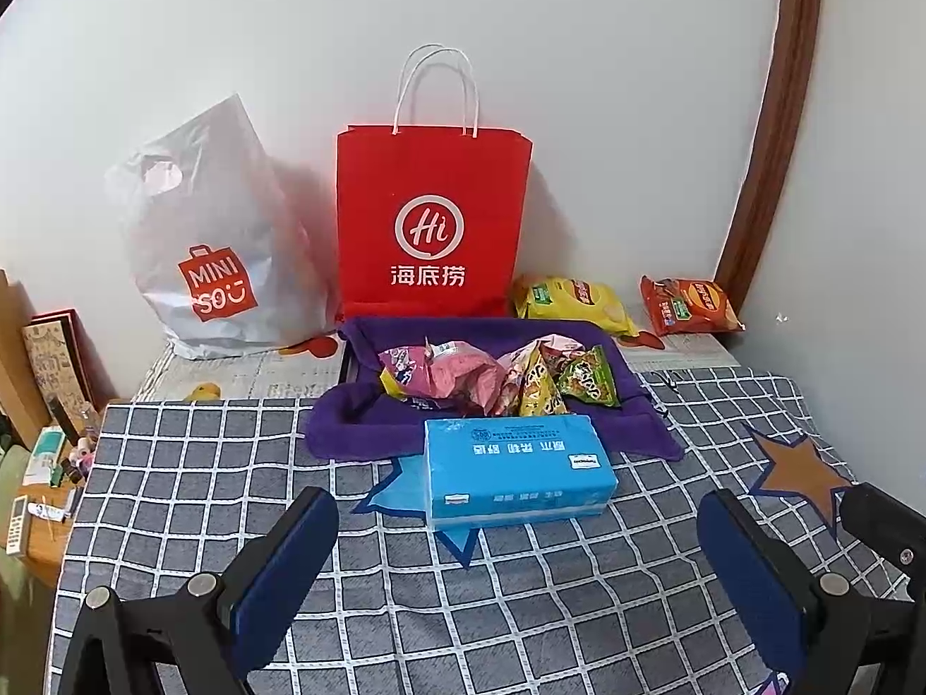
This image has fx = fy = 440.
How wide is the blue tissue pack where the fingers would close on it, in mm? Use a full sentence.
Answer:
The real width of the blue tissue pack is roughly 93 millimeters.
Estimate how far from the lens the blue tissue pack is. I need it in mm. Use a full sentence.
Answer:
From the viewpoint of this photo, the blue tissue pack is 339 millimeters away.
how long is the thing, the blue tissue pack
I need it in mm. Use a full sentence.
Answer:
Along its longest axis, the blue tissue pack measures 154 millimeters.
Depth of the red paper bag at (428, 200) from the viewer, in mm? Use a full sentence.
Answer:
The range from the camera to the red paper bag at (428, 200) is 481 millimeters.
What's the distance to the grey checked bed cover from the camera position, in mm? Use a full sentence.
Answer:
Seen from the camera, the grey checked bed cover lies at a depth of 260 millimeters.
